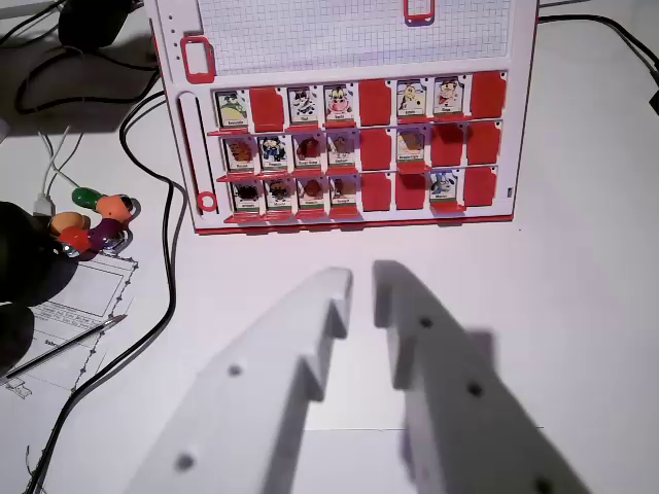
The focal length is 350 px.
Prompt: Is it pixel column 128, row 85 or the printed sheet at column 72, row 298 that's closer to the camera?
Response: The printed sheet at column 72, row 298 is in front.

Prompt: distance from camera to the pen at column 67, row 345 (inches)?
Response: 12.5 in, roughly.

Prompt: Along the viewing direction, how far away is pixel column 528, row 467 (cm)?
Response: It's about 4.7 cm away.

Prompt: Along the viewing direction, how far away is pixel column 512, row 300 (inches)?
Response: Maybe 12.1 in.

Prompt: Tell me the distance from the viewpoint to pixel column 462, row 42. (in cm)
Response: 28.7 cm.

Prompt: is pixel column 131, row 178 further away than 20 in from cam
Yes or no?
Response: No

